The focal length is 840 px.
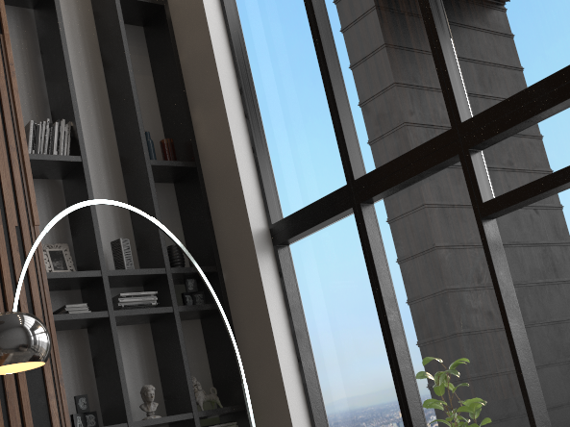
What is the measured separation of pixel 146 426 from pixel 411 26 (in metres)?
2.99

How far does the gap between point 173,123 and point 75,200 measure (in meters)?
1.15

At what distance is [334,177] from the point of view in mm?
5666

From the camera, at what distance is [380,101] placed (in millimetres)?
5374

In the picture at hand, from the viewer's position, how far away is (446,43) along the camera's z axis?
4.93 m

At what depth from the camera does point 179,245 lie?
455cm

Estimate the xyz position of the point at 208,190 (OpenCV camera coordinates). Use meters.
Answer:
(-0.58, -0.17, 6.30)

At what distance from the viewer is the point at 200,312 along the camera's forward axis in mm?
5994

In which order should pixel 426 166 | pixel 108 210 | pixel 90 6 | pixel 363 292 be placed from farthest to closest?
pixel 90 6, pixel 108 210, pixel 363 292, pixel 426 166

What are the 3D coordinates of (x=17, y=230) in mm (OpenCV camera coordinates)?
(-1642, 101, 5076)

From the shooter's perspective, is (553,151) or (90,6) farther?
(90,6)

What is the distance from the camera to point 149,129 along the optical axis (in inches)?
260

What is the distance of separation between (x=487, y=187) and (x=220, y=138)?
218 centimetres

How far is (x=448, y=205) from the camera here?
496cm

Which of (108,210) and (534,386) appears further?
(108,210)

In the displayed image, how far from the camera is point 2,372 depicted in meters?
3.22

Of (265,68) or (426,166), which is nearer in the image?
(426,166)

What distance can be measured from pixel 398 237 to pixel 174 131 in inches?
86.4

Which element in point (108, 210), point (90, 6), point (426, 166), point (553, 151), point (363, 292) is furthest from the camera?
point (90, 6)

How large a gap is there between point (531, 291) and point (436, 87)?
4.36m

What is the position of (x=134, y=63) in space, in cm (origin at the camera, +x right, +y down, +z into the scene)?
(-120, -118, 674)

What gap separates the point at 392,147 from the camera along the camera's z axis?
17.3 ft

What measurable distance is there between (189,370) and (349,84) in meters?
2.18
